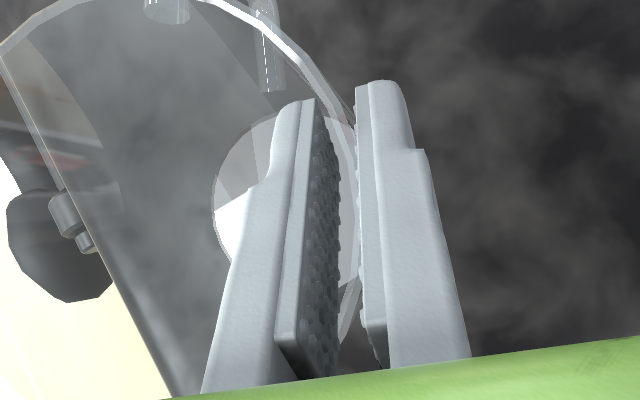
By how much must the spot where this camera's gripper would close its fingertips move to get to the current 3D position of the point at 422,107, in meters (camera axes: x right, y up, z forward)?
(0.043, 0.016, 0.103)

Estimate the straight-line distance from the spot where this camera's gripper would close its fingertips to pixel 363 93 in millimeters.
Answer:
26

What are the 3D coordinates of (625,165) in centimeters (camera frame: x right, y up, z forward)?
(13.8, 1.6, 22.8)

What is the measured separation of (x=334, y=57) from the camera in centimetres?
25.5

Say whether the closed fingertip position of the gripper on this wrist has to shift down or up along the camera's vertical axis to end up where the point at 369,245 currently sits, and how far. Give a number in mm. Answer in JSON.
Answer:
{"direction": "down", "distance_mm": 37}

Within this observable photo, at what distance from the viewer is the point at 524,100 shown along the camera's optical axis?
0.775 feet

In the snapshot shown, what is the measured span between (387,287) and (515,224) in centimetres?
18.6

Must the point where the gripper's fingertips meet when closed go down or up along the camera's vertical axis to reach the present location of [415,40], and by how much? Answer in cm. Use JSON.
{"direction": "up", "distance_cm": 4.9}

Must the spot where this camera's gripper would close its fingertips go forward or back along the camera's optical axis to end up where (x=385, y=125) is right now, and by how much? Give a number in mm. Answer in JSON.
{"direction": "back", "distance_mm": 39}

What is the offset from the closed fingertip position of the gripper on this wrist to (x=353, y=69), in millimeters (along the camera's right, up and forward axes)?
(9, 36, 111)

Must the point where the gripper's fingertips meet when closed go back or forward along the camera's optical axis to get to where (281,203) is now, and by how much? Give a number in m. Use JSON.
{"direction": "back", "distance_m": 0.049}

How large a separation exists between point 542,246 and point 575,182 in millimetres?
33

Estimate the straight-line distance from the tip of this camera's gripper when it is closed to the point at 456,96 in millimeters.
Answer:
118

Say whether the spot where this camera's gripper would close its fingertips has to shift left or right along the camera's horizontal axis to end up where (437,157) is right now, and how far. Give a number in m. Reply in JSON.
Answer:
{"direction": "right", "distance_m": 0.050}

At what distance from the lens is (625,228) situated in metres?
0.229

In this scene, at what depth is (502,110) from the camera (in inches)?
9.39

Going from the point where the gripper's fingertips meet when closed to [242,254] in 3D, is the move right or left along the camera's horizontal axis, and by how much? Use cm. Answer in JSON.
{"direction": "left", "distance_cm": 2.1}

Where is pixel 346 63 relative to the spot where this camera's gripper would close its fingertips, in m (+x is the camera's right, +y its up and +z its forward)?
(0.006, 0.039, 0.111)

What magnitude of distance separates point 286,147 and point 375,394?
0.230 feet

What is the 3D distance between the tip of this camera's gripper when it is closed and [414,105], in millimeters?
113
